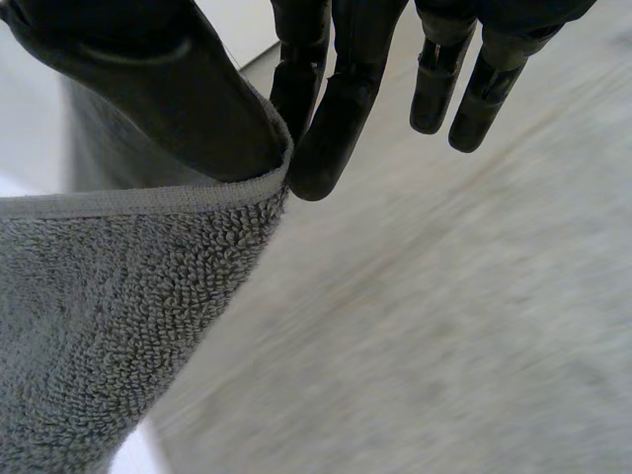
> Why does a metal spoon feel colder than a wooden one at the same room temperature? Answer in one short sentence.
Metal conducts heat away from your hand faster than wood does.
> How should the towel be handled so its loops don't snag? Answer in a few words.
Grip the hemmed edge gently.
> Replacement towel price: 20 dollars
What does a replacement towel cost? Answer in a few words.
20 dollars
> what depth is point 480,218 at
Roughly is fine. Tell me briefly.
About 61 centimetres.
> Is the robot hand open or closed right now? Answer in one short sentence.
The hand is closed, with its thumb and a finger pinching the edge of a cloth.
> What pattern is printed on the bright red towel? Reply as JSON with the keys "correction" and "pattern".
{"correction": "The towel is grey, not red.", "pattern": "no printed pattern visible"}
